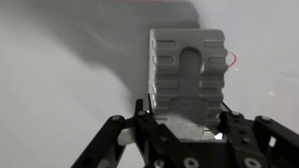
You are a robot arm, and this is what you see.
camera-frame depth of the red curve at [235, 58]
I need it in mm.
163
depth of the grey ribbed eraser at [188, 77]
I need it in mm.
123
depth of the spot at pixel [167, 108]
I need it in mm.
125
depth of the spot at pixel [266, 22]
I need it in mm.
149
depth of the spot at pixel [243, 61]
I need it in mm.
164
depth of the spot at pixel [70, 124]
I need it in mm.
187
